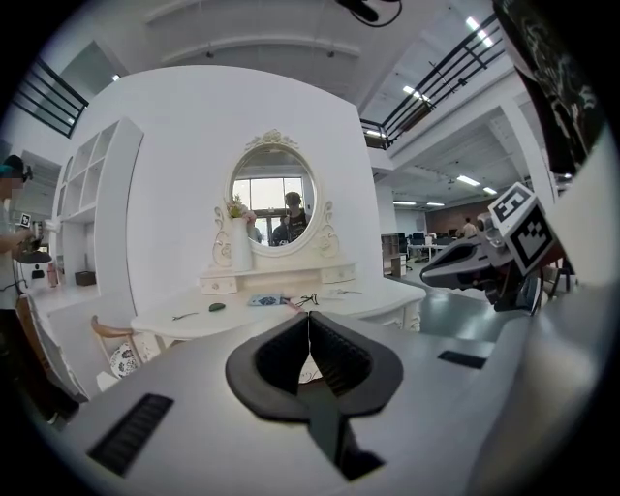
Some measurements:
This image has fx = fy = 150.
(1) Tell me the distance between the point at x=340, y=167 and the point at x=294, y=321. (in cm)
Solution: 92.6 cm
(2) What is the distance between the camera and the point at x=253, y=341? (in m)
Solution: 0.067 m
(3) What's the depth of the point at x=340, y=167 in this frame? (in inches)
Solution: 32.5 in
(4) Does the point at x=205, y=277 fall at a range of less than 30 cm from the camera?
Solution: no
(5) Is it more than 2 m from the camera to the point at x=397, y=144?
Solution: yes
